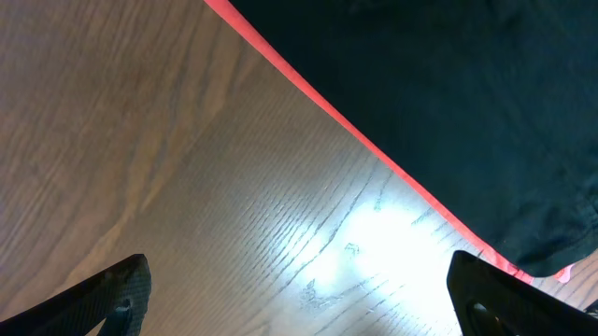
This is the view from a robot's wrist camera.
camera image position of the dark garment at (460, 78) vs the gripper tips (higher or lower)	higher
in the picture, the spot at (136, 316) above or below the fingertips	below
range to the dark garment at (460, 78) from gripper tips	9.7 inches
